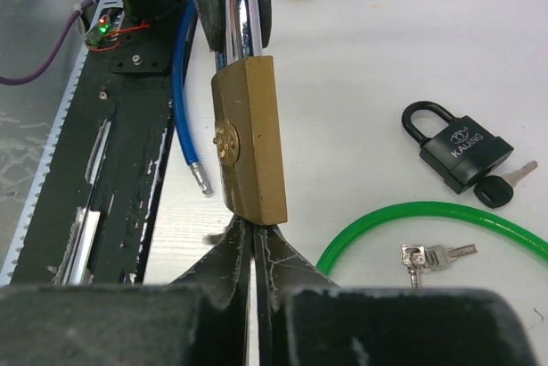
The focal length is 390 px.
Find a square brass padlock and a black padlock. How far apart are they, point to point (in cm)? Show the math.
Square brass padlock: pixel (248, 135), depth ≈ 11.8 cm
Black padlock: pixel (463, 153), depth ≈ 31.1 cm
Offset in the image plane ≈ 17.0 cm
Depth offset = 31.1 - 11.8 = 19.3 cm
Straight-line distance = √(offset in the image plane² + depth offset²) = √(17.0² + 19.3²) = 25.7 cm
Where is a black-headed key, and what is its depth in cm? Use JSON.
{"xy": [494, 193], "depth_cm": 31.4}
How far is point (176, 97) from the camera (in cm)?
38.9
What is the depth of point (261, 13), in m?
0.128
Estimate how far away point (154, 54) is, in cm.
42.3
